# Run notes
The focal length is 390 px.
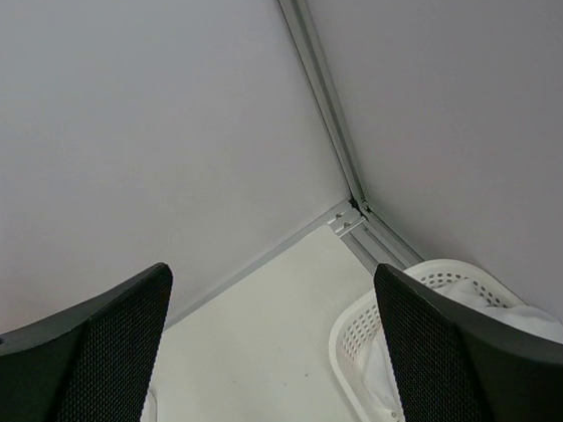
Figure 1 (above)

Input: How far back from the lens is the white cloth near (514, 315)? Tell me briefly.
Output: That's 457 mm.
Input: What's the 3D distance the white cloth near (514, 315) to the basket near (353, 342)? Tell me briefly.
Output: I'd say 207 mm.
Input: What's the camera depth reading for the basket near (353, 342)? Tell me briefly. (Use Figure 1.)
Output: Estimated at 555 mm.
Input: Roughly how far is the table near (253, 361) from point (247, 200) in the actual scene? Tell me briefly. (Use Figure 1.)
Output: Roughly 272 mm.
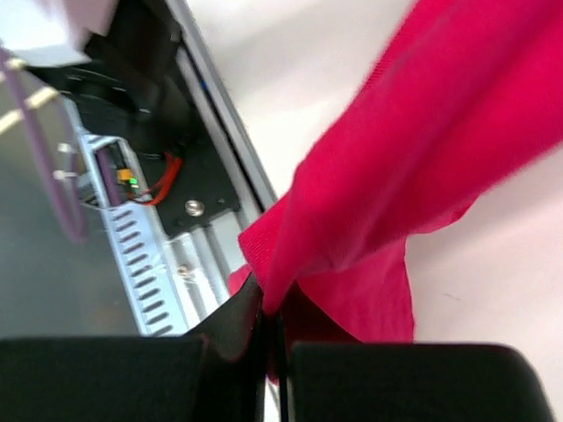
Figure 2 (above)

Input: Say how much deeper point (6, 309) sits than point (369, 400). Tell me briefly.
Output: Approximately 314 mm.
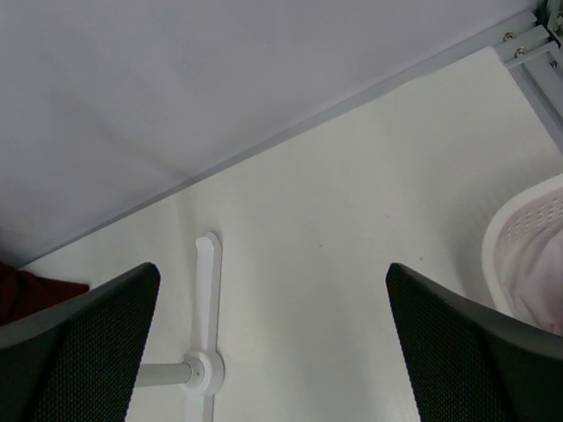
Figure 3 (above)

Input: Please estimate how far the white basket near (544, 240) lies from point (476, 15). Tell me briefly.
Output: It comes to 303 mm.
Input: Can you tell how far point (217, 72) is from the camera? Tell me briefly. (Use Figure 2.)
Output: It's 376 mm away.
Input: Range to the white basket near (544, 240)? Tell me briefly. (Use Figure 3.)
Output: 369 mm.
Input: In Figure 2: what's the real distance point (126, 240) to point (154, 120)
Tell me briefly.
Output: About 114 mm, straight-line.
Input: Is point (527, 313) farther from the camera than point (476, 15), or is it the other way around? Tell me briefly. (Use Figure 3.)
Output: Point (476, 15), by depth.
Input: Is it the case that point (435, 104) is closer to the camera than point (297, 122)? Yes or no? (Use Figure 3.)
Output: yes
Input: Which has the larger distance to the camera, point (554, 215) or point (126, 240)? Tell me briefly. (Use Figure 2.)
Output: My answer is point (126, 240).
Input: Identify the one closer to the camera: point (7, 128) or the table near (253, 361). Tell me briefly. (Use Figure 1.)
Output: Point (7, 128) is closer to the camera.
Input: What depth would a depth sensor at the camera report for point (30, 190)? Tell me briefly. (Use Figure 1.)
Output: Its depth is about 513 mm.
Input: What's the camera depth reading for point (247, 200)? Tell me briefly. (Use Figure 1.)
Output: 690 mm.
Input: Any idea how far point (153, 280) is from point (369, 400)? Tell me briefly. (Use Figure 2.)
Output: About 321 mm.
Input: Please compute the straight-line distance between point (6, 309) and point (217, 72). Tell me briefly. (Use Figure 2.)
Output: 291 mm or so.
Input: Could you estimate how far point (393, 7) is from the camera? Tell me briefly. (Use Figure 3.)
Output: 458 mm.
